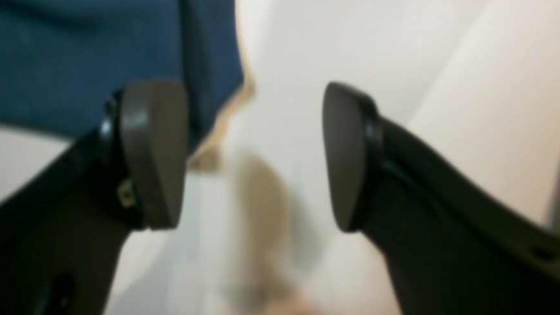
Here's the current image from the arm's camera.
From where the picture was taken, the spot at 275,292 is about 21 centimeters away.
The range from the camera to the spot at 10,34 is 14 centimeters.
From the viewpoint of this photo, the spot at 249,70 is 18 centimeters away.
